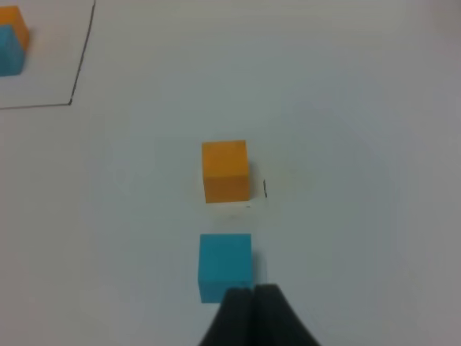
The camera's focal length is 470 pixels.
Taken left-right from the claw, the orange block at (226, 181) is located 0.6 centimeters to the left.
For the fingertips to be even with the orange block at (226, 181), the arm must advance 28.3 centimeters.
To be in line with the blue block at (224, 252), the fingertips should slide 0.7 centimeters to the left.
